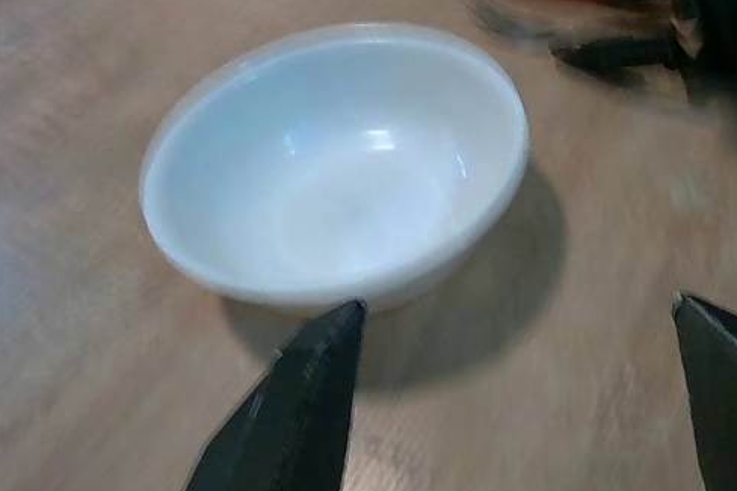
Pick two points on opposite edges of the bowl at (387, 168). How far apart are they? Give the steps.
Real span ≈ 15.3 cm
Opposite edges: (142, 168), (524, 168)
Apparent span = 524 - 142 = 382 px
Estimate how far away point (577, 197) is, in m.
0.27
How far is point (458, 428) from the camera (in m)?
0.21
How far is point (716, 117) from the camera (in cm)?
29.8
